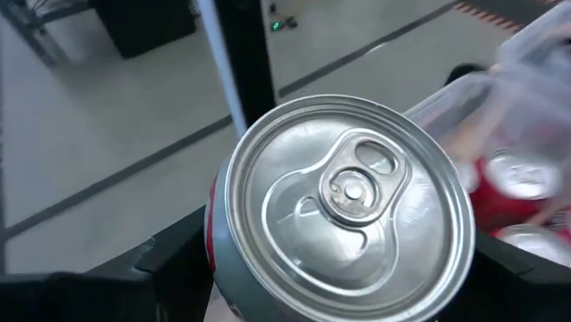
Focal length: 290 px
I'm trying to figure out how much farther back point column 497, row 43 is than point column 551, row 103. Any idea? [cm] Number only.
177.2
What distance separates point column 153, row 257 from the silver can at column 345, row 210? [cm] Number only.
4.4
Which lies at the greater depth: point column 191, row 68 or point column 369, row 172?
point column 191, row 68
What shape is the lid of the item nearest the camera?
Round, like a disc
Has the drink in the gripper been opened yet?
No, it's still sealed
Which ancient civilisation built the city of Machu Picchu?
The Inca
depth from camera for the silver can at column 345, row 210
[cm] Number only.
6.9
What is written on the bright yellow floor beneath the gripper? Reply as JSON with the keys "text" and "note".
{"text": null, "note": "The floor is grey, not bright yellow, and no writing can be seen on it."}
